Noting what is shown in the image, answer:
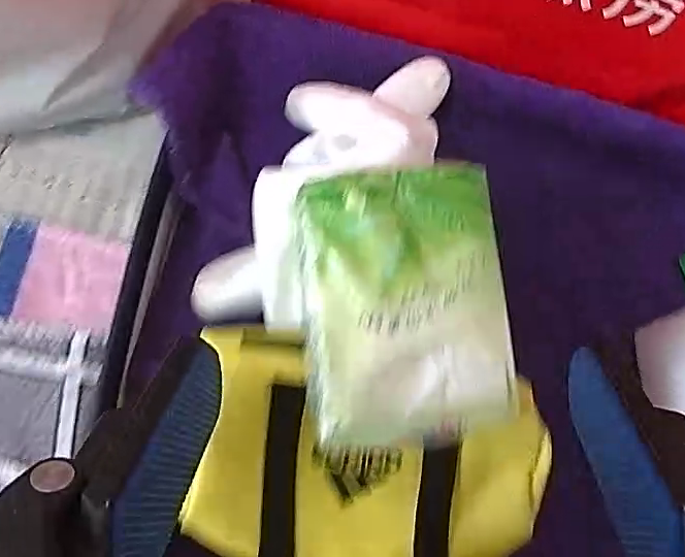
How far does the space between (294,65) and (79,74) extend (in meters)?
0.082

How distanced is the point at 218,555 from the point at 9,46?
165 mm

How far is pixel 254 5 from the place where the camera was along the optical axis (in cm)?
22.6

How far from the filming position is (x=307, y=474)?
180 millimetres

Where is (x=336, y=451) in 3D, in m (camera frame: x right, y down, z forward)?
(-0.002, 0.051, 0.181)

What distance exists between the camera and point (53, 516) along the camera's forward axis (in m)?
0.072

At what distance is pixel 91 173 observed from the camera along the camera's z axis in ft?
0.750

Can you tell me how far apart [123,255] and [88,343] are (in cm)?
3.6

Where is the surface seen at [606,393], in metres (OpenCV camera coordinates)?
(0.043, 0.020, 0.099)

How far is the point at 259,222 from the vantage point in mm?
188

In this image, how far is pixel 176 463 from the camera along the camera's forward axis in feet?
0.318

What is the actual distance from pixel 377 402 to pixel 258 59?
0.140 meters

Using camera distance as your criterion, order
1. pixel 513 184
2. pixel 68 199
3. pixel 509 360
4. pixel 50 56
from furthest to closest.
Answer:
pixel 513 184 > pixel 68 199 > pixel 50 56 > pixel 509 360

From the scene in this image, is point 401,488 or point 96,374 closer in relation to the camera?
point 401,488

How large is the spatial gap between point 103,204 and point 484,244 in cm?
14.0

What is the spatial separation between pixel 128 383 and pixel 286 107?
4.61 inches

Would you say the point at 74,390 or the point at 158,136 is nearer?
the point at 74,390

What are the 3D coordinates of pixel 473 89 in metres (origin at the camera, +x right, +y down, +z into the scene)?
(0.052, -0.076, 0.244)

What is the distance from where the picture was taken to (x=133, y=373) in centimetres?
19.1

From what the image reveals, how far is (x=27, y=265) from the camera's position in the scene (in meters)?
0.210

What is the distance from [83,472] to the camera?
3.17 inches

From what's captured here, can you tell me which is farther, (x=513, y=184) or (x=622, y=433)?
(x=513, y=184)

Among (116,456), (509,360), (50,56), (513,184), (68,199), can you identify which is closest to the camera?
(116,456)
